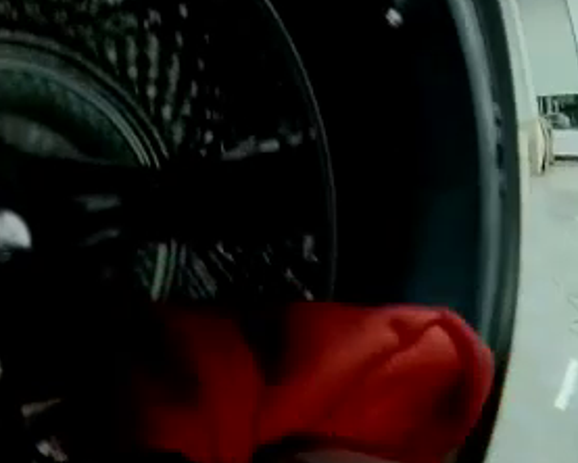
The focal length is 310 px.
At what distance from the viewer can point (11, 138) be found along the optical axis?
0.303 meters

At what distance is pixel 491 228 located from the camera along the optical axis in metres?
0.141

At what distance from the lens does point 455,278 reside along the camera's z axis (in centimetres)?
14.9

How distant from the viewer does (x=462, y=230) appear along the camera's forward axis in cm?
14.5

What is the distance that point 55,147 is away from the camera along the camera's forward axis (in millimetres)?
350

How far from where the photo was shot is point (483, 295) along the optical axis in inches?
5.59

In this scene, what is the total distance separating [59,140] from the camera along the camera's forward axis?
0.355m

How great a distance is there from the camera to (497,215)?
0.464ft
